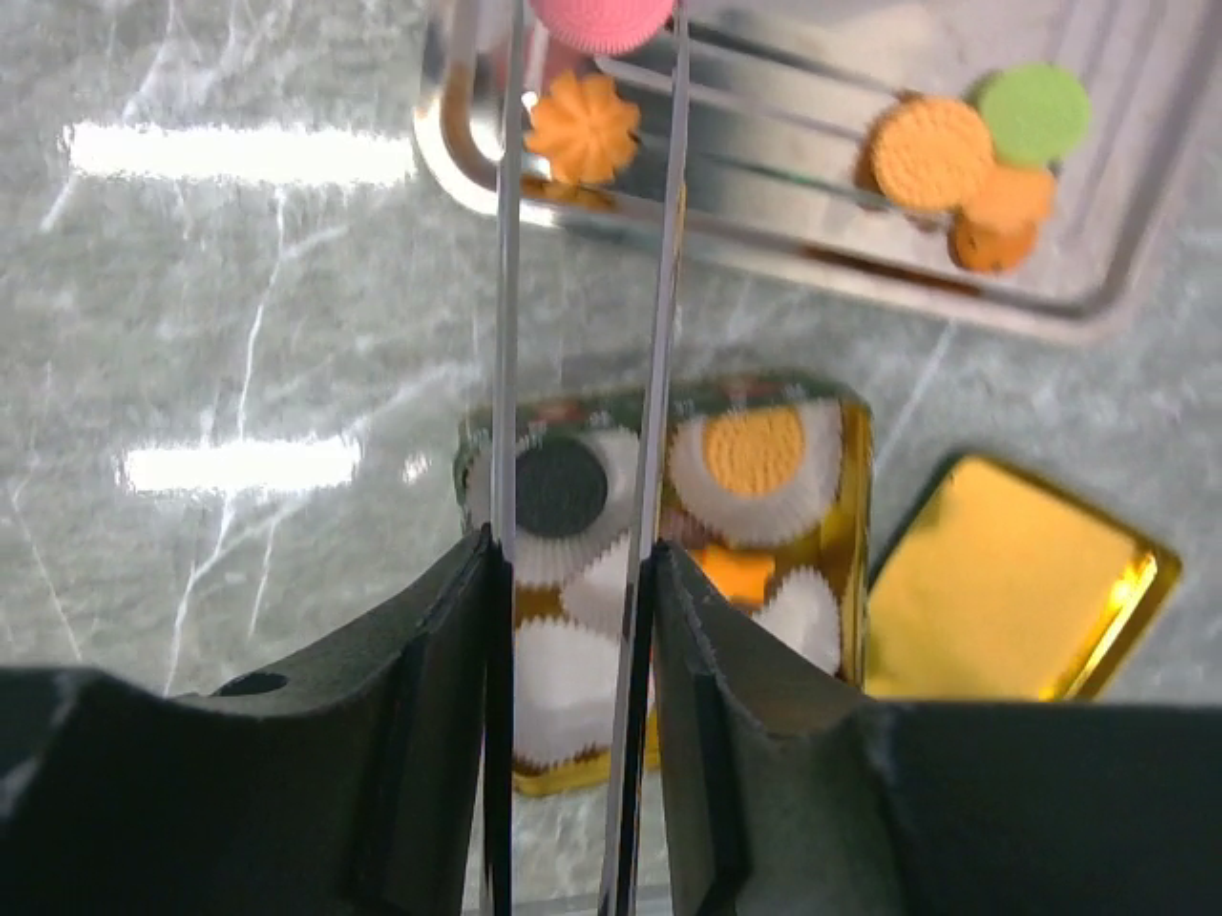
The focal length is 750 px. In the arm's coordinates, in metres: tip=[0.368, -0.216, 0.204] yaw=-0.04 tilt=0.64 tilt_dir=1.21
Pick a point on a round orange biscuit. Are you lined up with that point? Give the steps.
Round orange biscuit: at (930, 153)
Going straight down, the gripper lands at: (500, 386)
Error right in the image ≈ 0.178 m
Error up in the image ≈ 0.098 m
Image right, in the arm's axes = (cos(yaw), sin(yaw)) = (cos(-0.04), sin(-0.04)) = (0.999, -0.040)
Image up, in the arm's axes = (-sin(yaw), cos(yaw)) = (0.040, 0.999)
Move = error right × image right + error up × image up = 0.178 × (0.999, -0.040) + 0.098 × (0.040, 0.999) = (0.182, 0.091) m
New position = tip + move = (0.368, -0.216) + (0.182, 0.091) = (0.550, -0.125) m
Distance to move = √(0.182² + 0.091²) = 0.203 m
Lined up (within 0.02 m)? 0.203 ≥ 0.02, so no
